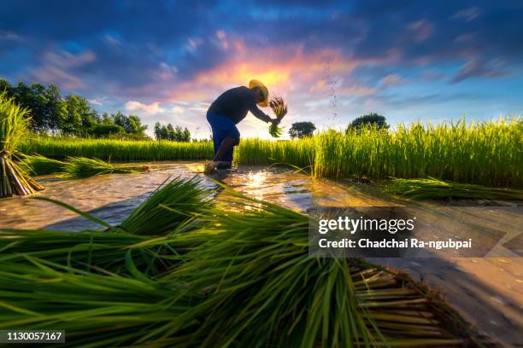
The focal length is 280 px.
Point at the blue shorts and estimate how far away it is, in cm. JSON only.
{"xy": [223, 132], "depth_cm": 363.9}
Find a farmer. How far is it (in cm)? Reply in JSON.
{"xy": [232, 118], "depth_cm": 379.7}
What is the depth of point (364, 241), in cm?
109.7
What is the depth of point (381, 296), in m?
0.992
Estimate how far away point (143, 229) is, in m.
1.314
